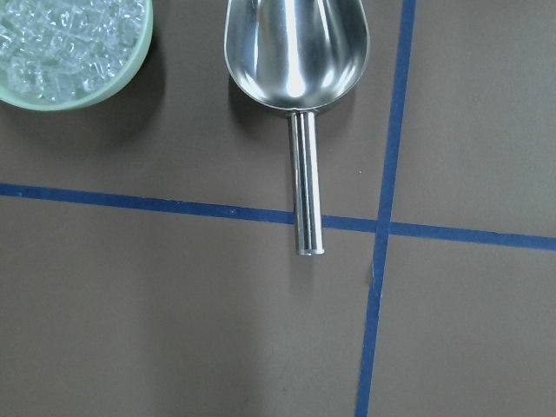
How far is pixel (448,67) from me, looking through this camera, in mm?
303
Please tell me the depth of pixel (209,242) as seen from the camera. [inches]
12.4
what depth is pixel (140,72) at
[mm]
309
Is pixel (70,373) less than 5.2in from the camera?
no
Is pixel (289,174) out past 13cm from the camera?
yes
